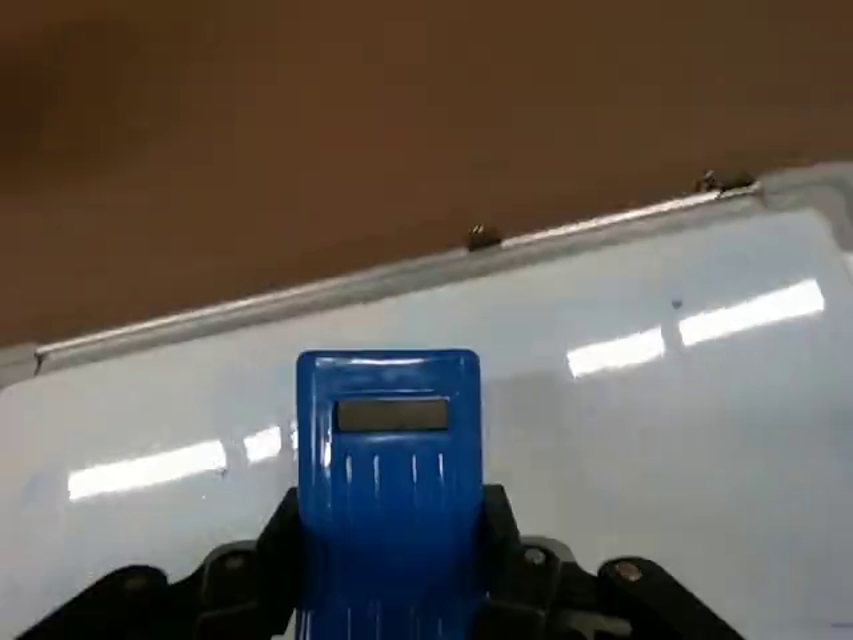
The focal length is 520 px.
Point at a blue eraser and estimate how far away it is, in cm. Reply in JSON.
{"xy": [385, 440], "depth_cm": 12.9}
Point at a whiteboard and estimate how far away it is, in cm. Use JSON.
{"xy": [640, 387], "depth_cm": 23.0}
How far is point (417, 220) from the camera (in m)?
0.274
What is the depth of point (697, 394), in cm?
22.5
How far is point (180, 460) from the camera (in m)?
0.255
